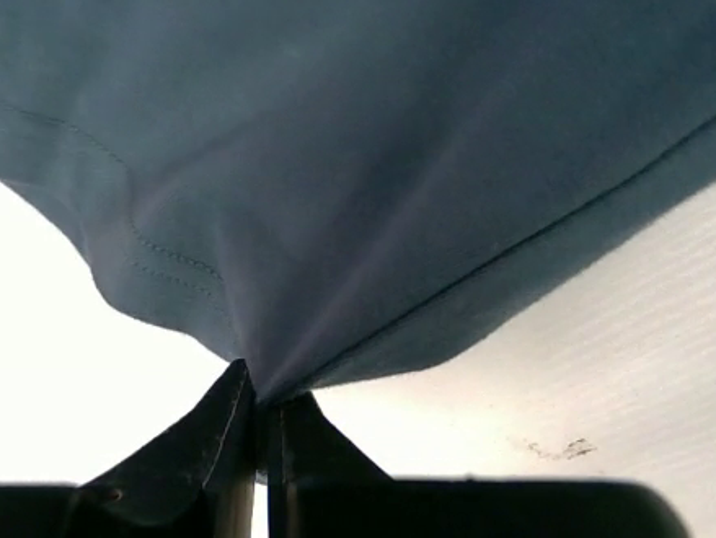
What's the straight distance from point (371, 468) over to the cloth at (346, 114)? Answer in a sentence.
Between point (371, 468) and the cloth at (346, 114), the distance is 7.8 cm.
I want to know how far the cloth at (346, 114) is from the camera. Answer in a sentence.
The estimated depth of the cloth at (346, 114) from the camera is 13.6 cm.
What's the depth to point (250, 126)? Answer in a sentence.
The camera sees point (250, 126) at a depth of 14.3 cm.
whats closer to the camera point (398, 87) or point (641, 470)
Answer in a sentence.
Looking at point (398, 87) and point (641, 470), the camera sits closer to point (398, 87).
How far does point (371, 468) lie from the point of view of this shot? Answer in a sentence.
Relative to the camera, point (371, 468) sits at a depth of 8.5 cm.
Calculate the distance from point (645, 246) to point (250, 126). Answer in a sentence.
The distance from point (645, 246) to point (250, 126) is 9.1 cm.
